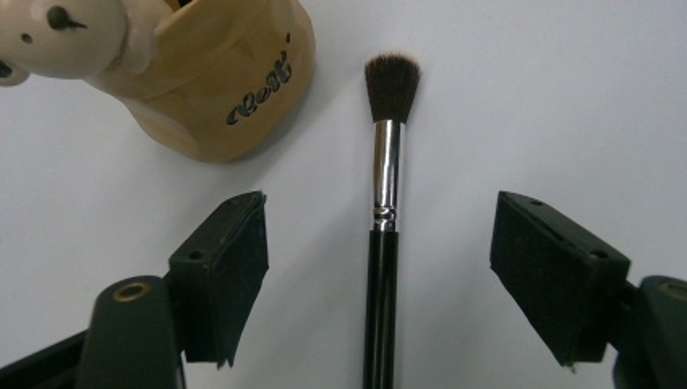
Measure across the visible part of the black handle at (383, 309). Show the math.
Real size ≈ 1.1 cm
Opposite edges: (367, 309), (395, 310)
Apparent size = √((395 − 367)² + (310 − 309)²) = 28 px
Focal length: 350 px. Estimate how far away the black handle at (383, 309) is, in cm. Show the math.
Distance = focal length × real size ÷ apparent size = 350 × 1.1 ÷ 28 = 13.8 cm
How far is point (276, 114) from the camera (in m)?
0.149
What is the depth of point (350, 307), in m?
0.145
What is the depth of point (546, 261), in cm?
7.6
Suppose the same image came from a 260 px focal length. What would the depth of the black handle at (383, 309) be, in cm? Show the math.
Distance = focal length × real size ÷ apparent size = 260 × 1.1 ÷ 28 = 10.2 cm
